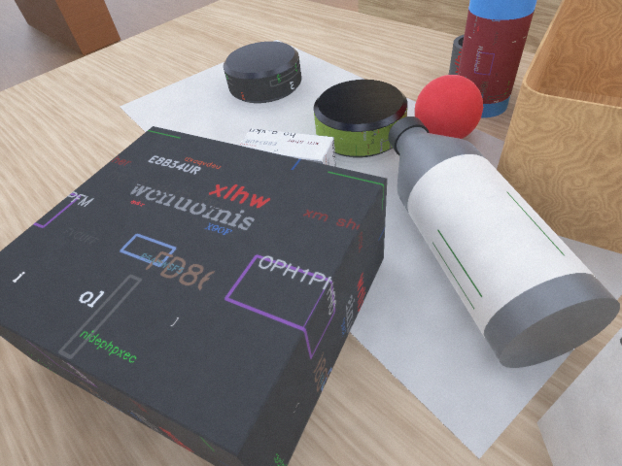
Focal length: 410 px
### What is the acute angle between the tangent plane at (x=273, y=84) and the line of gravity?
around 0 degrees

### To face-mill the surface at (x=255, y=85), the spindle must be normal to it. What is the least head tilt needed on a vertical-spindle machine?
around 90 degrees

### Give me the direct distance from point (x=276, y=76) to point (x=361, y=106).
around 118 millimetres

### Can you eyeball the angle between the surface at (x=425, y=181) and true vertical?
around 42 degrees

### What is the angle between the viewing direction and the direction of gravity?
around 43 degrees

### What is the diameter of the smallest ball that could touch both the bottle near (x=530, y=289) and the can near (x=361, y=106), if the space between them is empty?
around 15 millimetres

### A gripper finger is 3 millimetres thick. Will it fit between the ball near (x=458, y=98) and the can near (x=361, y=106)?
yes

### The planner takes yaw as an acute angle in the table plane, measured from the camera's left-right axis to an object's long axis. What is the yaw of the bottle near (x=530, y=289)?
around 76 degrees

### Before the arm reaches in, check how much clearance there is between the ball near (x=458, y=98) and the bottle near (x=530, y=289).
around 12 millimetres

